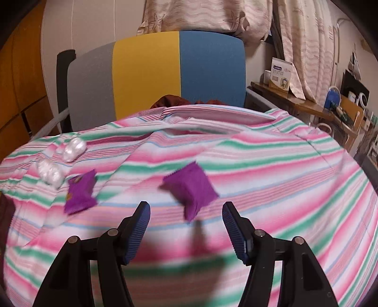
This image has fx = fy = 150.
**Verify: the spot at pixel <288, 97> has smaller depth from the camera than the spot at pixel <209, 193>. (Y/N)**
N

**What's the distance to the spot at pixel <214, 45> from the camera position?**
Looks like 579 mm.

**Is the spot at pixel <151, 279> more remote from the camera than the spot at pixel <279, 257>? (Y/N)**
Y

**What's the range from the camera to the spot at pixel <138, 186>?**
Maybe 180 mm.

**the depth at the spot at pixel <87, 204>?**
About 148 mm from the camera.

